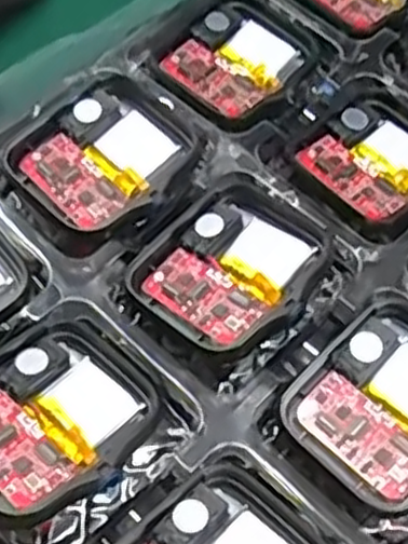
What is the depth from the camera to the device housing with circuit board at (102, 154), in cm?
19.7
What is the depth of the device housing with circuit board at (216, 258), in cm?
18.6
